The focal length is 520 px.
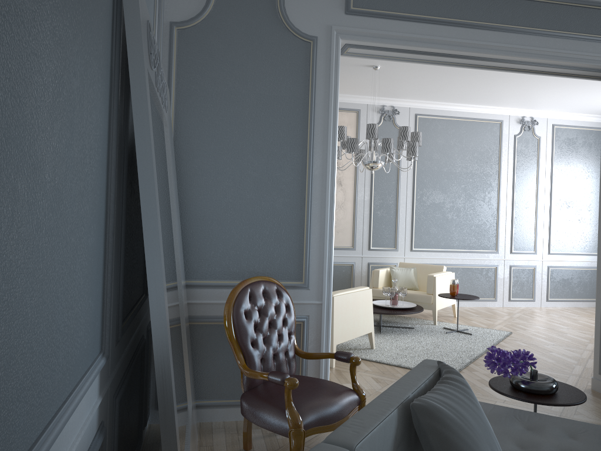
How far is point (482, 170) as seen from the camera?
23.4 ft

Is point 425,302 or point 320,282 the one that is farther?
point 425,302

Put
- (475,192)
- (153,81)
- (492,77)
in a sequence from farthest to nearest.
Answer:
(475,192) > (492,77) > (153,81)

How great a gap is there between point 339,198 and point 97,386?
5.59 metres

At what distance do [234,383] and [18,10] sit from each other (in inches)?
99.3

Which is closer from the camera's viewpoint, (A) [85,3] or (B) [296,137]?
(A) [85,3]

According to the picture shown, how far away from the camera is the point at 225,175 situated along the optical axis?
9.47ft

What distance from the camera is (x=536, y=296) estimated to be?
7.31 metres

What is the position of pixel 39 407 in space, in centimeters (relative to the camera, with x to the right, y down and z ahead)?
(-42, 30, 83)

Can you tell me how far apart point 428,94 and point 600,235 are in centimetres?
337

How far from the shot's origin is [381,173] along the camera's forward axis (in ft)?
22.6

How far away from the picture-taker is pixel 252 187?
9.56 ft

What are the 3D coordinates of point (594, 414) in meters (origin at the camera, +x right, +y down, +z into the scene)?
(1.81, 1.22, 3.20)

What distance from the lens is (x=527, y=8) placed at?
323 cm

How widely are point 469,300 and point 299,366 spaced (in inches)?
187

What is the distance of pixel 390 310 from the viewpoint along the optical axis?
207 inches

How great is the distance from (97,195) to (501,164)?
22.4ft

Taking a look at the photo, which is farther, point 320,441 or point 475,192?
point 475,192

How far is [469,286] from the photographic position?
7.12m

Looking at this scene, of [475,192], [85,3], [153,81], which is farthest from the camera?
[475,192]

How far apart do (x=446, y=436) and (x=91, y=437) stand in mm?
880

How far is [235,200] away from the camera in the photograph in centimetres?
290

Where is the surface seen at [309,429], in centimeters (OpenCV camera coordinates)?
(4, 92, 224)
